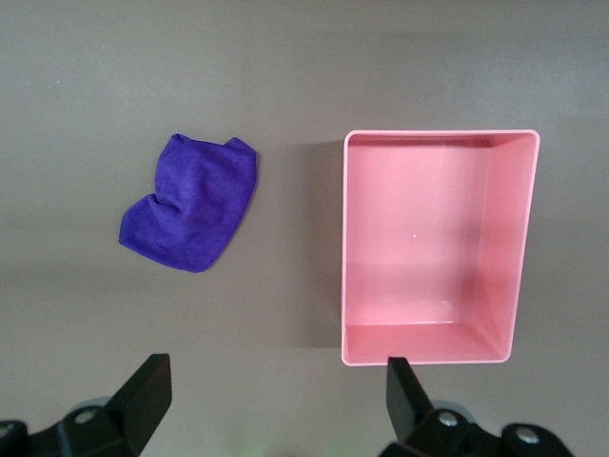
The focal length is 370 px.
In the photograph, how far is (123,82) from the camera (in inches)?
20.50

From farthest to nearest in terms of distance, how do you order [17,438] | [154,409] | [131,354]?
1. [131,354]
2. [154,409]
3. [17,438]

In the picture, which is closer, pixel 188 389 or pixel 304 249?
pixel 304 249

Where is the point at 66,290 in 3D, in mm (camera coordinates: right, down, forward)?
(-390, 99, 591)

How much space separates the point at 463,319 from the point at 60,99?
70.5 centimetres

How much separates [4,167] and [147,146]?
0.219 meters

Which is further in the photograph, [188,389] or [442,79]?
[188,389]

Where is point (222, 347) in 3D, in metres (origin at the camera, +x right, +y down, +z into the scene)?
(-0.143, 0.197, 0.619)

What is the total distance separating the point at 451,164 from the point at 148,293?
0.516 meters

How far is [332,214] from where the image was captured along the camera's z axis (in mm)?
566

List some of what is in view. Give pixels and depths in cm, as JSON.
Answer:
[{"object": "cloth", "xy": [191, 202], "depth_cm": 53.1}]

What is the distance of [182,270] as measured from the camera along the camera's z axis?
0.588 meters

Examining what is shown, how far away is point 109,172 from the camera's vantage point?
550 millimetres

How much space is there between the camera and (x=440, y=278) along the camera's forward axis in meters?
0.588

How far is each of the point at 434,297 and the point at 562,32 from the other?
423 millimetres

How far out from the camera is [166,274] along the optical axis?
0.589 metres

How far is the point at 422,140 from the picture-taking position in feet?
1.772

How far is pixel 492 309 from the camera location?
0.553m
